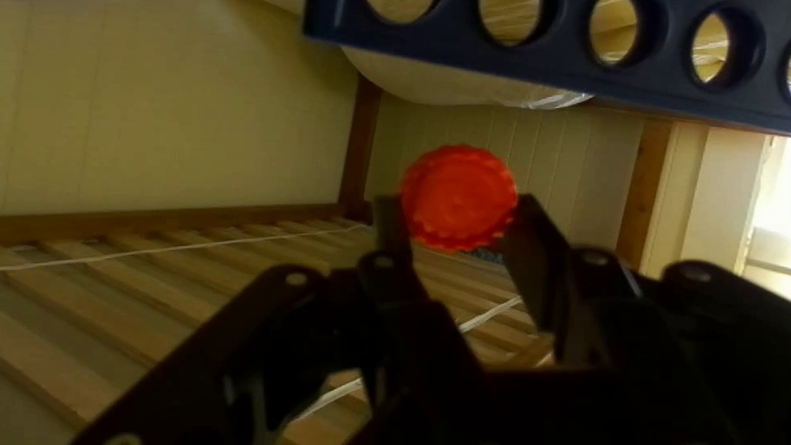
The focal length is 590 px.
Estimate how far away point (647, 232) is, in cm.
157.8
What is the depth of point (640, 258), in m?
1.576
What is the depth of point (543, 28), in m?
0.178
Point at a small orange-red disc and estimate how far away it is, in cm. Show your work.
Pixel: (457, 182)
Edges: (404, 211), (515, 184)
Size in pixels = sqrt((515 - 404)^2 + (211 - 184)^2) = 114 px
True size ≈ 3.0 cm
Distance from the camera = focal length * true size / size in pixels = 590 * 3.0 / 114 = 15.5 cm
